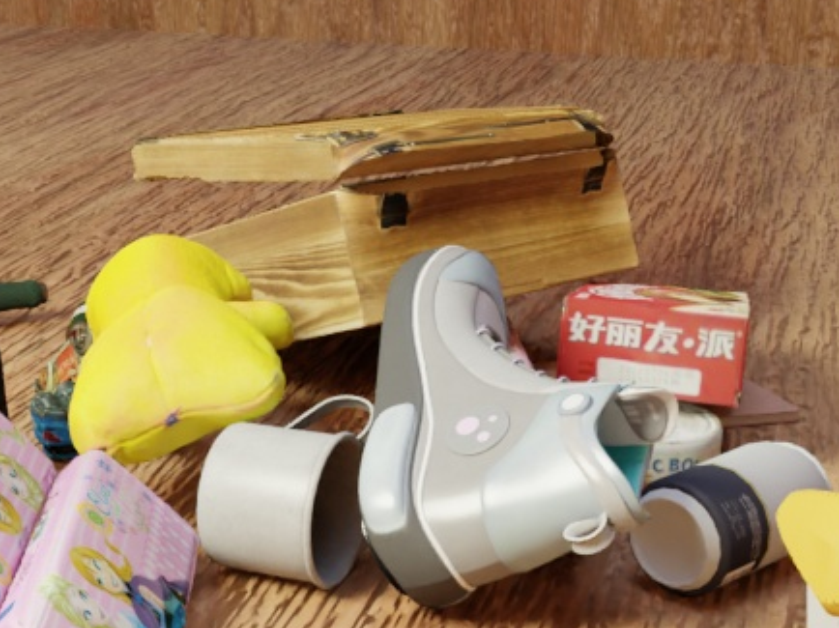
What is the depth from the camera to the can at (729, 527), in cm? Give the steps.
Edges: (633, 555), (828, 477)
True size across the line of sight ≈ 11.5 cm
Apparent size = √((828 - 633)² + (555 - 477)²) = 210 px
Focal length ≈ 1770 px
Depth = focal length · true size / apparent size = 1770 · 11.5 / 210 = 96.9 cm
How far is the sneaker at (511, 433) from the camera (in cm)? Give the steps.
Edges: (451, 245), (451, 606)
True size across the line of sight ≈ 19.5 cm
Apparent size = 606 - 245 = 361 px
Depth = focal length · true size / apparent size = 1770 · 19.5 / 361 = 95.6 cm
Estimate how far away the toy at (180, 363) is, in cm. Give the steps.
Edges: (152, 234), (152, 460)
True size across the line of sight ≈ 13.5 cm
Apparent size = 460 - 234 = 226 px
Depth = focal length · true size / apparent size = 1770 · 13.5 / 226 = 105.7 cm
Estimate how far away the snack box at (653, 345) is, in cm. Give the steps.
Edges: (558, 334), (747, 351)
True size across the line of sight ≈ 12.8 cm
Apparent size = √((747 - 558)² + (351 - 334)²) = 190 px
Depth = focal length · true size / apparent size = 1770 · 12.8 / 190 = 119.2 cm
